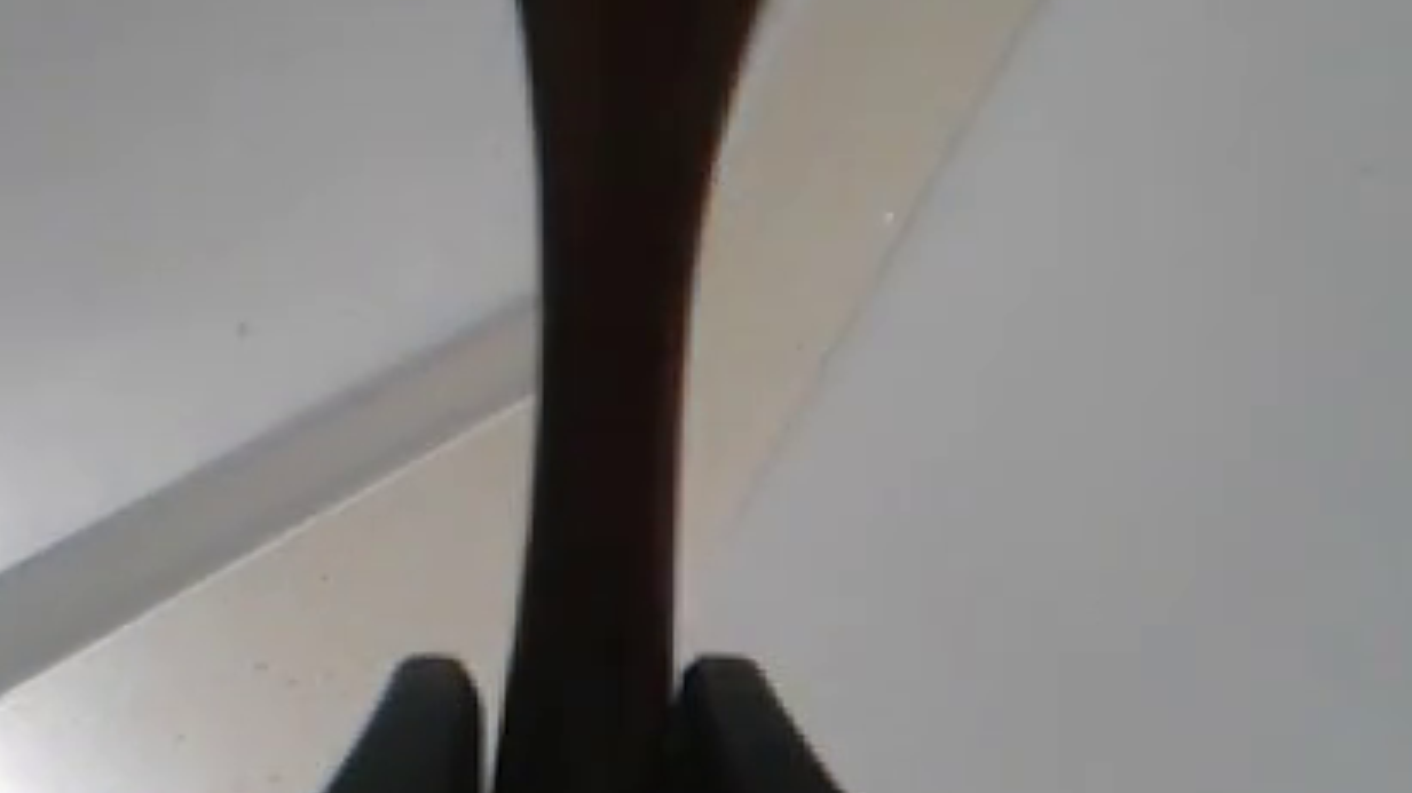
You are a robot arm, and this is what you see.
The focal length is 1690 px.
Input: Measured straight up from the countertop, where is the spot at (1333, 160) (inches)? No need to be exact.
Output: 3 in
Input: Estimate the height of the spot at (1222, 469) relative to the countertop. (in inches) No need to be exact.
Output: 5 in
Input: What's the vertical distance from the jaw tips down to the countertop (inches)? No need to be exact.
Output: 4 in
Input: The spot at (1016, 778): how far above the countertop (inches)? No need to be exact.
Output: 6 in
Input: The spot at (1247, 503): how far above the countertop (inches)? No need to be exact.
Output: 5 in
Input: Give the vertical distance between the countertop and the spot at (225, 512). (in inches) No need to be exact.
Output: 0 in
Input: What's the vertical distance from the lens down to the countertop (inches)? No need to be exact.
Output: 5 in
